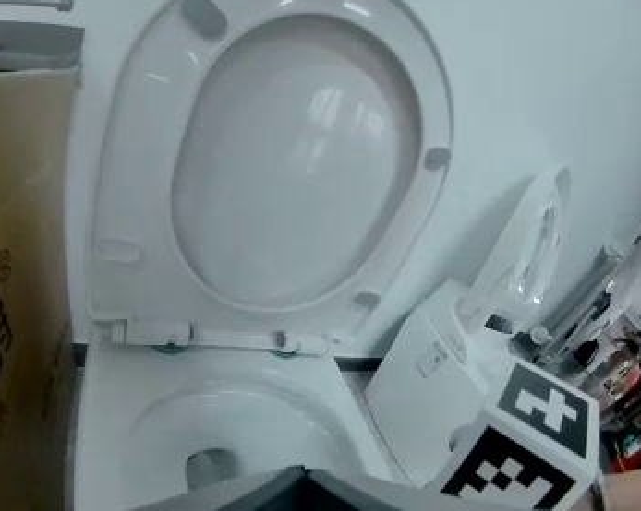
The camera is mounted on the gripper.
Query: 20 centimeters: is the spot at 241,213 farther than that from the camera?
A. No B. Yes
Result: B
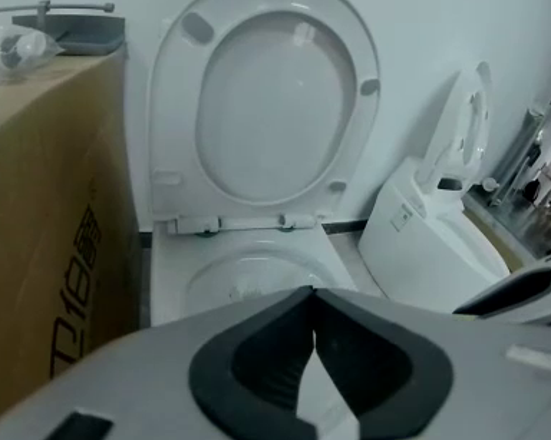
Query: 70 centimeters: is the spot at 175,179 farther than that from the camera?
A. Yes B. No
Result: B
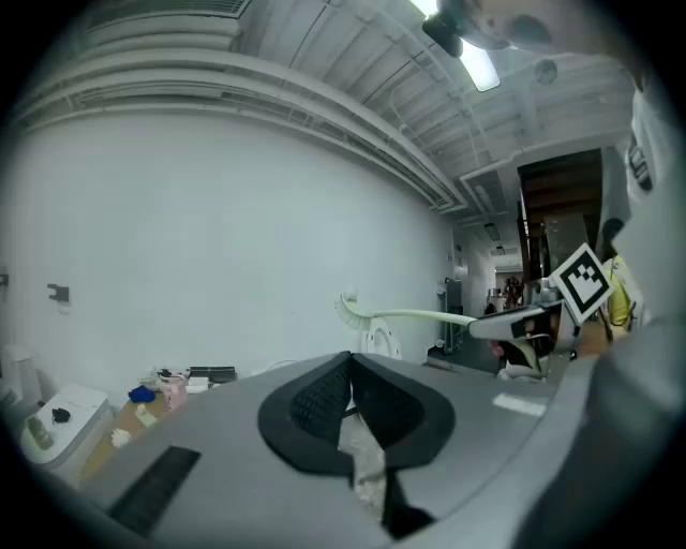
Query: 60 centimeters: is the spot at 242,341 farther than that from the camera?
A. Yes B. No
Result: A
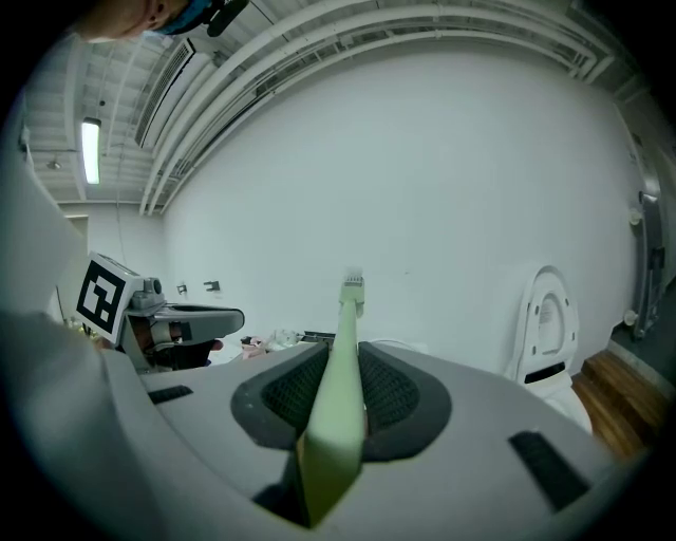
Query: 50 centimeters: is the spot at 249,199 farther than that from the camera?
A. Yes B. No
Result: A
